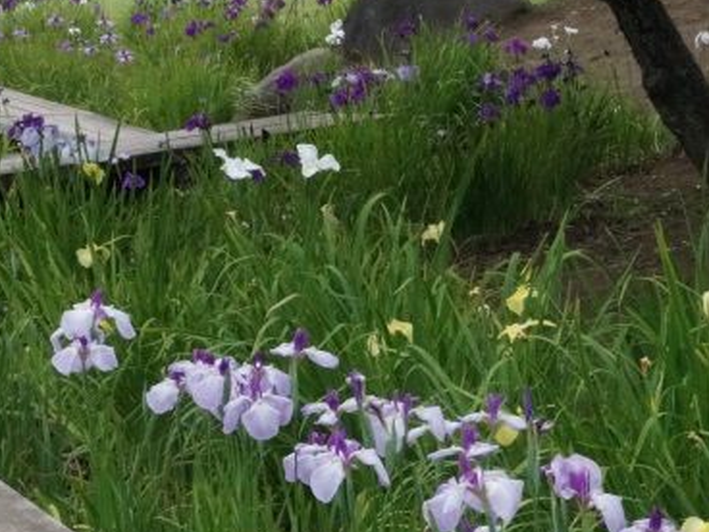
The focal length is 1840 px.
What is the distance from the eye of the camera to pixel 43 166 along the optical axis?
5079 millimetres

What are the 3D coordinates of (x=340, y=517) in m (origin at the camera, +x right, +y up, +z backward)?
(-0.03, -0.44, -3.24)

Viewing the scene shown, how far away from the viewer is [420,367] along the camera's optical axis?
3.31 metres

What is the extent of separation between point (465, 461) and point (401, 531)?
20.3 inches

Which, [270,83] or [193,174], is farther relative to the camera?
[270,83]

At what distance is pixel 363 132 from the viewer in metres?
6.04

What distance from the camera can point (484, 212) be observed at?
585cm

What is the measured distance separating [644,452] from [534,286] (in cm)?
88

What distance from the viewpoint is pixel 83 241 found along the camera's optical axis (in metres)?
4.88

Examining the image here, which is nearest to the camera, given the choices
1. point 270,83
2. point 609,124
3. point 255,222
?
point 255,222

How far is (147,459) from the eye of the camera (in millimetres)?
3620

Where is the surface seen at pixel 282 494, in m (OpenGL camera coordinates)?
(-0.14, -0.44, -3.55)

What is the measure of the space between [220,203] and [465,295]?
0.79 m

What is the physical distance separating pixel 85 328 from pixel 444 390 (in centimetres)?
63

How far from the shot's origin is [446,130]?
649 centimetres

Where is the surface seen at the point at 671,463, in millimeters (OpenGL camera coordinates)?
(481, -300, -2762)

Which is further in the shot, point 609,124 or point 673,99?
point 609,124

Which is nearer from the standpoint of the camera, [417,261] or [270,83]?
[417,261]

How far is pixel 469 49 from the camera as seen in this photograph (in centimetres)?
731

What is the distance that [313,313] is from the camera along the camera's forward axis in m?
3.86

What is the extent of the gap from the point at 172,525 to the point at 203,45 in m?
7.36

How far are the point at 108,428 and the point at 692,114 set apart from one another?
240 centimetres

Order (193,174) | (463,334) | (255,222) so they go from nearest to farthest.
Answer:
(463,334), (255,222), (193,174)
